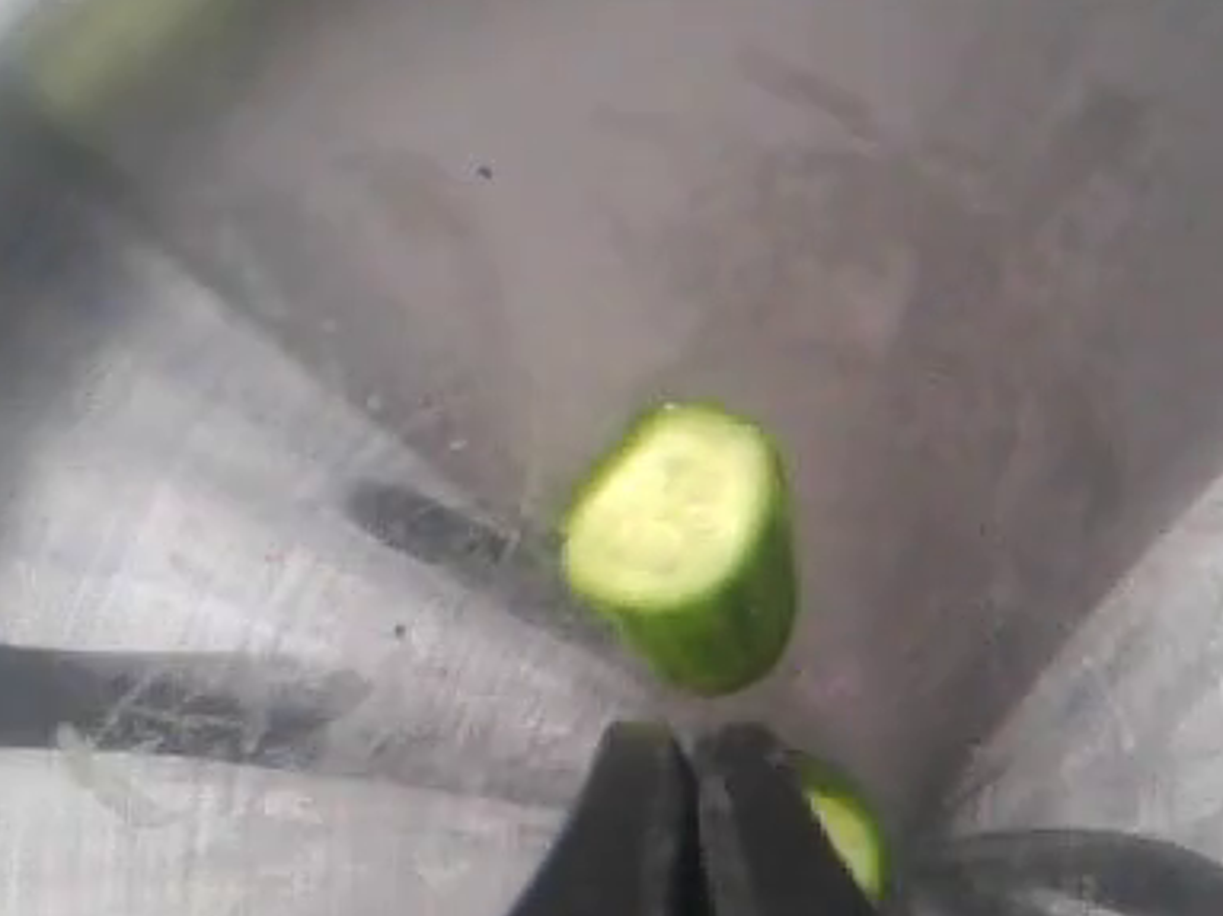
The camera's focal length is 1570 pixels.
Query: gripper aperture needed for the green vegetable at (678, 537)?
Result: 27 millimeters.
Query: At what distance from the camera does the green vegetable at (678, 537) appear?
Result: 156 millimeters.
